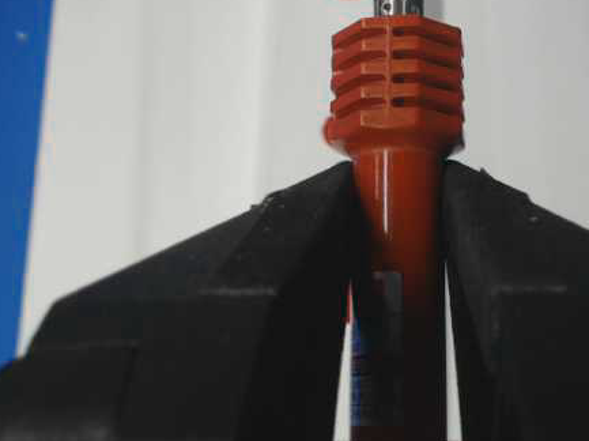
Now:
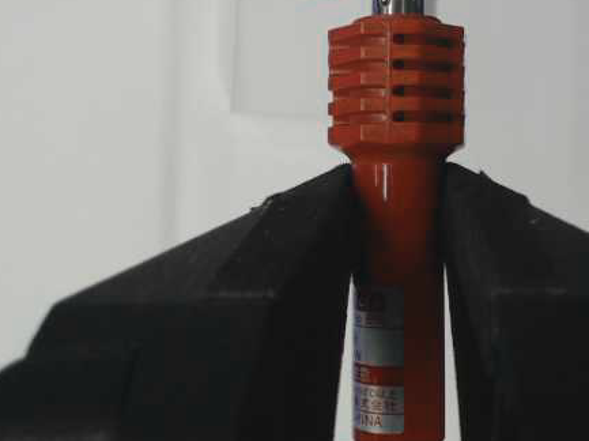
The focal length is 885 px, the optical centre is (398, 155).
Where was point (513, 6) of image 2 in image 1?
hidden
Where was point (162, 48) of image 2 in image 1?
hidden
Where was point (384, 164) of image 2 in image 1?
moved
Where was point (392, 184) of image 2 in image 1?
moved
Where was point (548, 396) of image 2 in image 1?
on the gripper
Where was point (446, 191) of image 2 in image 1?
on the gripper
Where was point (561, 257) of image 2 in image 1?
on the gripper
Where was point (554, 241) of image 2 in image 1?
on the gripper
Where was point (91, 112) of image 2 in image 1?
out of view
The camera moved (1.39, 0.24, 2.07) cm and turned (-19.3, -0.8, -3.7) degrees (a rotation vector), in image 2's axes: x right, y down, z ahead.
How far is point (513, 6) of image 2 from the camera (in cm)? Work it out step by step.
In image 1: hidden, so can't triangulate
Depth ≈ 32.0 cm
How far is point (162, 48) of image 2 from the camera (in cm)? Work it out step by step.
In image 1: hidden, so can't triangulate
Depth ≈ 30.2 cm
